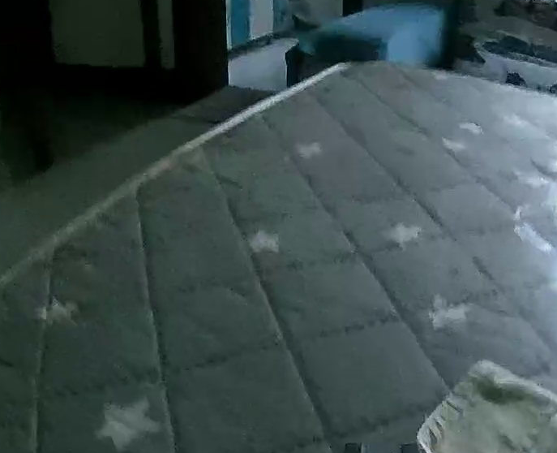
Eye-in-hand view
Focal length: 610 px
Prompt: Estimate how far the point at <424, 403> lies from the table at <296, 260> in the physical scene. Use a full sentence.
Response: From the table at <296, 260> to the point at <424, 403> it is 11.3 cm.

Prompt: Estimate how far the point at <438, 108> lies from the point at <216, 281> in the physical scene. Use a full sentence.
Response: From the point at <216, 281> to the point at <438, 108> it is 30.2 cm.

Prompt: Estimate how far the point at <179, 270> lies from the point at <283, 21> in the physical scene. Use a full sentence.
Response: From the point at <283, 21> to the point at <179, 270> it is 376.0 cm.

